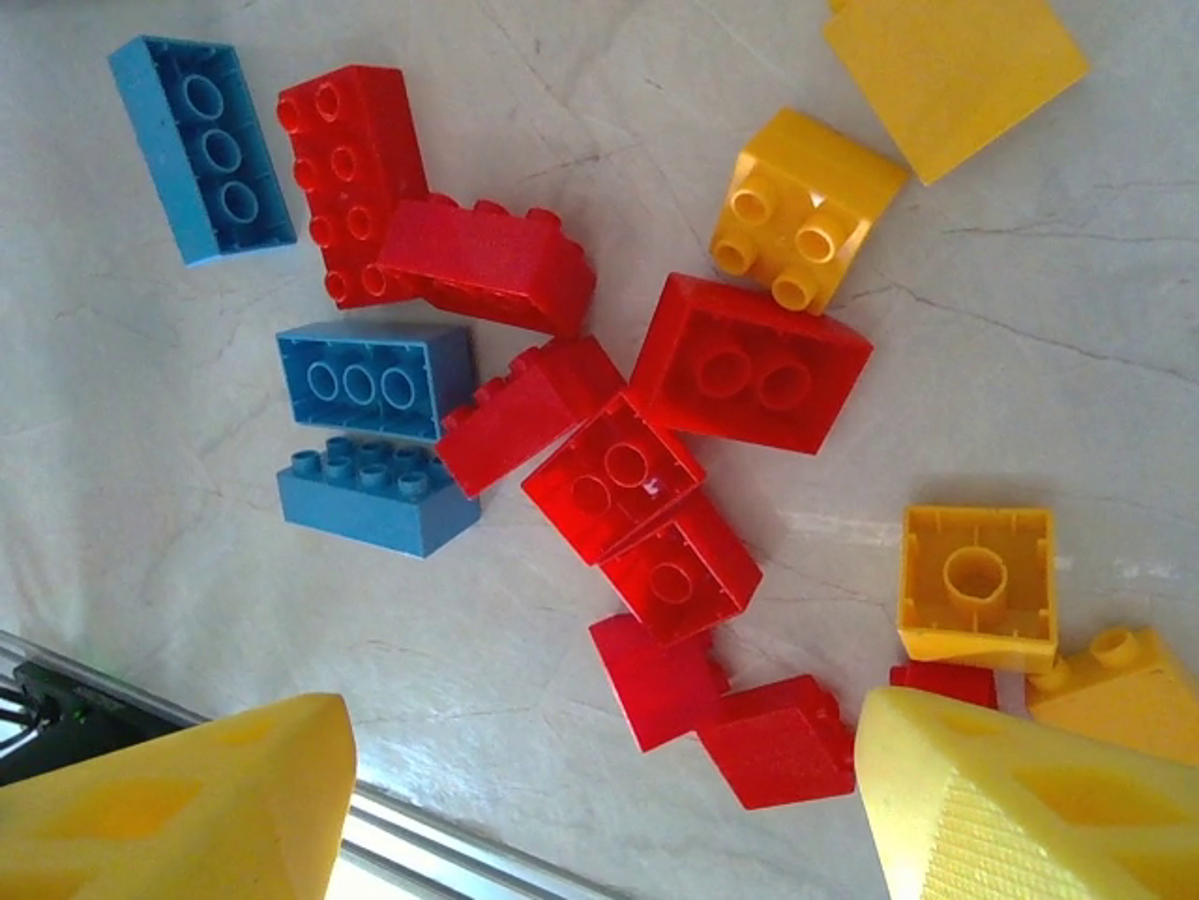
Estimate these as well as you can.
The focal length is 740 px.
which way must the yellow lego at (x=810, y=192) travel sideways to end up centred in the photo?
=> left
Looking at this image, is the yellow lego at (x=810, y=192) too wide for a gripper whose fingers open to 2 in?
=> no
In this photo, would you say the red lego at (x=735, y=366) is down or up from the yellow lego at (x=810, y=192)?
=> down
